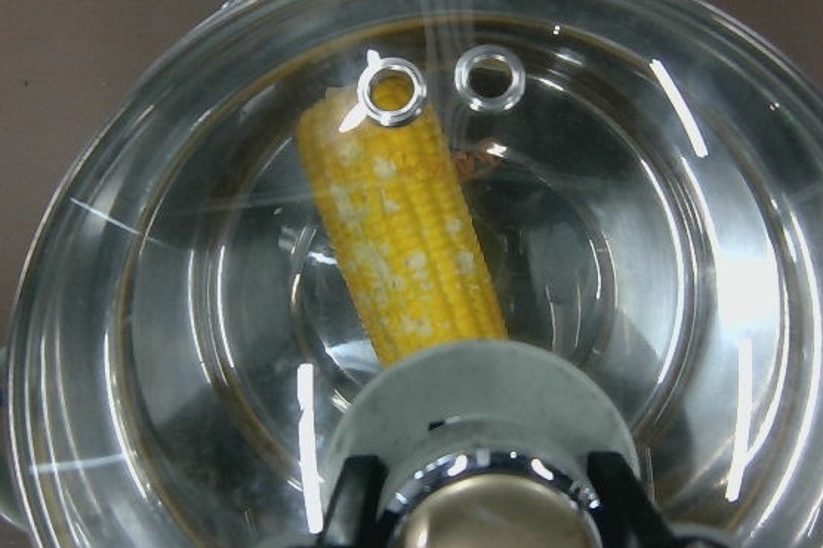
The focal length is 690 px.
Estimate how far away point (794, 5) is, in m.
0.302
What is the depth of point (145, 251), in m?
0.200
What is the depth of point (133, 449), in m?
0.205
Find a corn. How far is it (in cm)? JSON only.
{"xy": [387, 190], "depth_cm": 22.2}
